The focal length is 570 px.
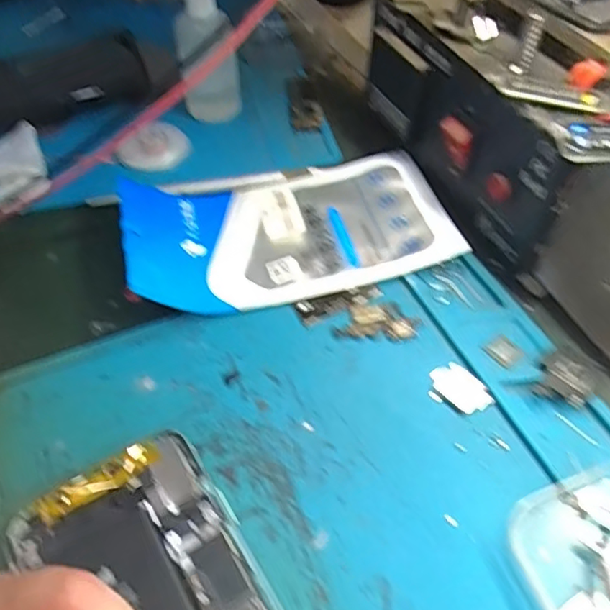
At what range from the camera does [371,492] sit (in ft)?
0.74

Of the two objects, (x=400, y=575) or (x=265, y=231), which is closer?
(x=400, y=575)

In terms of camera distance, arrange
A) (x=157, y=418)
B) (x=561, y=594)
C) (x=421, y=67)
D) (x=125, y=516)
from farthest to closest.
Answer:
(x=421, y=67) → (x=157, y=418) → (x=125, y=516) → (x=561, y=594)

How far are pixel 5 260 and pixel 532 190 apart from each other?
267 mm

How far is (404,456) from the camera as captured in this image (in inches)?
9.28

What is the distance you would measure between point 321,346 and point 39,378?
0.13 meters

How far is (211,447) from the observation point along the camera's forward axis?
238mm

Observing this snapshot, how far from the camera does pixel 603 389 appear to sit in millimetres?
248

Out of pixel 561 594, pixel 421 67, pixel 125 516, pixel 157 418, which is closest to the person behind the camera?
pixel 561 594

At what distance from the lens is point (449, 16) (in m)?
0.28

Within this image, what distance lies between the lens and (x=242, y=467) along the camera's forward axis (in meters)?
0.23

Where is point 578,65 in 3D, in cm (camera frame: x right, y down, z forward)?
(11.8, -10.3, 24.6)

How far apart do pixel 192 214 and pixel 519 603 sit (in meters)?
0.24

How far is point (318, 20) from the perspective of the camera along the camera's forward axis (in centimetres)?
43.1

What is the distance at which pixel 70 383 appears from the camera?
0.854 ft

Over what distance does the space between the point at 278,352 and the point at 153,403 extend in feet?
0.20

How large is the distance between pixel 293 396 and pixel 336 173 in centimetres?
15.0

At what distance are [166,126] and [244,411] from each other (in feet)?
0.65

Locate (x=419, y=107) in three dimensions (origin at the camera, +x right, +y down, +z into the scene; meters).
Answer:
(0.061, -0.105, 0.306)

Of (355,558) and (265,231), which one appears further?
(265,231)

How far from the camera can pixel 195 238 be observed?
306 millimetres

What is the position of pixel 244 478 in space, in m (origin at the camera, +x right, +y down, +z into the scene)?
(-0.025, 0.070, 0.232)

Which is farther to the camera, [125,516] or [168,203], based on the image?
[168,203]
